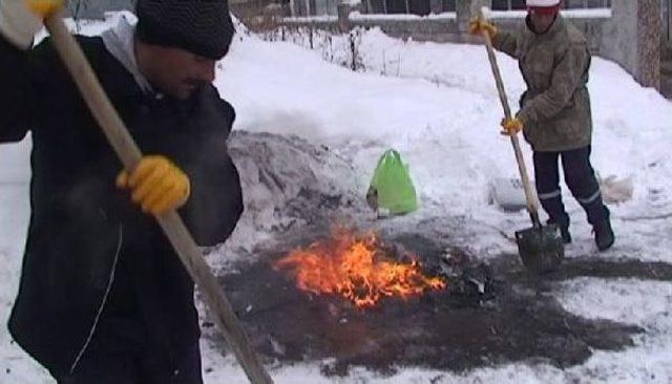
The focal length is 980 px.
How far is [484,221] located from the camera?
21.9 feet

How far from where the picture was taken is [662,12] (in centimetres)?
1279

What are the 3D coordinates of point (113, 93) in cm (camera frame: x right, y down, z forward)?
(-58, -26, 256)

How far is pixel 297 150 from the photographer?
7461mm

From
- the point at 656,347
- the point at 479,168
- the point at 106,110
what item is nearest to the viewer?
the point at 106,110

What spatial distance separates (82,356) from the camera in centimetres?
268

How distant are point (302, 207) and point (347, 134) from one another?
1541mm

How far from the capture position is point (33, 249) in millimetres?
2609

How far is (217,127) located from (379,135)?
5609 millimetres

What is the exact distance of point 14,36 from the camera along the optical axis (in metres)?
2.35

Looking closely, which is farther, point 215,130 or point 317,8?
point 317,8

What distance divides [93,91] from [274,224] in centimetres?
437

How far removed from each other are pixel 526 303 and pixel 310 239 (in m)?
1.68

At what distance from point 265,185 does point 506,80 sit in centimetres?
495

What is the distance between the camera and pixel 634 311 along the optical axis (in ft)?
16.9

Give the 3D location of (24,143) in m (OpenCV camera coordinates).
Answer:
(-2.35, -0.37, 7.37)

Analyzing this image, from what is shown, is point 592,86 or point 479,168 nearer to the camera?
point 479,168

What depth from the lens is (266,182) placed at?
6.96m

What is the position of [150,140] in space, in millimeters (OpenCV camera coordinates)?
(-494, -138, 2604)

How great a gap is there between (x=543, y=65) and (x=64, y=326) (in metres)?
3.86

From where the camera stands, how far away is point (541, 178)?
622 cm

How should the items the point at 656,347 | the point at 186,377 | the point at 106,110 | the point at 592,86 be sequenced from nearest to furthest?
the point at 106,110, the point at 186,377, the point at 656,347, the point at 592,86

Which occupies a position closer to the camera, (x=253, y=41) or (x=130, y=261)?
(x=130, y=261)
